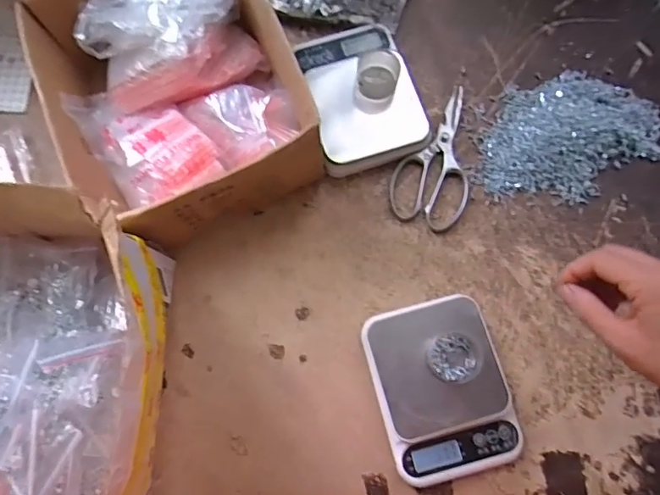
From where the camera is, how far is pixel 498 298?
0.591 meters

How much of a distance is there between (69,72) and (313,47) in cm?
32.6

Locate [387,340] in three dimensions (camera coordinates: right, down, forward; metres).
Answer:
(0.066, 0.106, 0.541)

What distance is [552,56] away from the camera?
26.95 inches

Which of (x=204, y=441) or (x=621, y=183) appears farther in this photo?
(x=621, y=183)

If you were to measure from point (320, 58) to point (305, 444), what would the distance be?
1.640 ft

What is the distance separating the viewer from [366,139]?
62.1 centimetres

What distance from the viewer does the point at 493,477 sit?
0.544m

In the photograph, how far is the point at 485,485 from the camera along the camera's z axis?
544 mm

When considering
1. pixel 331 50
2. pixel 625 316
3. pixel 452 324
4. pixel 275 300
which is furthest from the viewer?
pixel 331 50

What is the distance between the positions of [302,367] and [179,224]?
22.1 centimetres

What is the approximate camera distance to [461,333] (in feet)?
1.769

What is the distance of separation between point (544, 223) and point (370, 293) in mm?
246

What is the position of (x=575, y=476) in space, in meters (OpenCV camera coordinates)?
(0.283, 0.264, 0.549)

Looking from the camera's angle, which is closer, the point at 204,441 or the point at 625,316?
the point at 625,316

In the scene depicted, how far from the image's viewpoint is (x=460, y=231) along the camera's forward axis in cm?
61.4

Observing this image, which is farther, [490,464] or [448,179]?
[448,179]

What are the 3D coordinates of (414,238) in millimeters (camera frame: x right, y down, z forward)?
(109, -11, 611)

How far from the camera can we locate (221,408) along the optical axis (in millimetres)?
566

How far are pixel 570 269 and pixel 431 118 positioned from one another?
13.08 inches

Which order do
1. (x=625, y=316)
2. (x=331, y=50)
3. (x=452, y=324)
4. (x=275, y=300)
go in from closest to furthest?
(x=625, y=316) < (x=452, y=324) < (x=275, y=300) < (x=331, y=50)

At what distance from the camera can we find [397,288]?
0.593 metres

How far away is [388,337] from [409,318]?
1.29 inches
